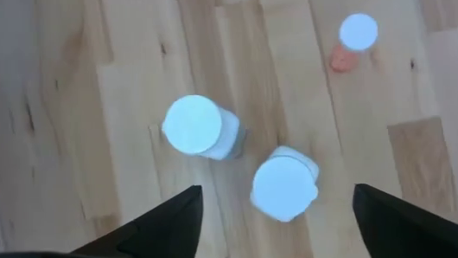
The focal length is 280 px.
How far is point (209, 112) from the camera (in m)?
0.182
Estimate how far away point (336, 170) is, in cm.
25.3
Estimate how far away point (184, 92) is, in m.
0.271
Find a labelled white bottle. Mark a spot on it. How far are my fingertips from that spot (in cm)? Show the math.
Where the fingertips would meet: pixel (278, 198), depth ~ 11.0 cm
Labelled white bottle: pixel (202, 129), depth ~ 18.2 cm
Ahead = object depth - fingertip depth = 18.2 - 11.0 = 7.2 cm
Right of the fingertips ~ -4.2 cm
Down from the fingertips ~ -3.2 cm
Total distance = sqrt(ahead**2 + right**2 + down**2) = sqrt(7.2**2 + (-4.2)**2 + (-3.2)**2) = 8.9 cm
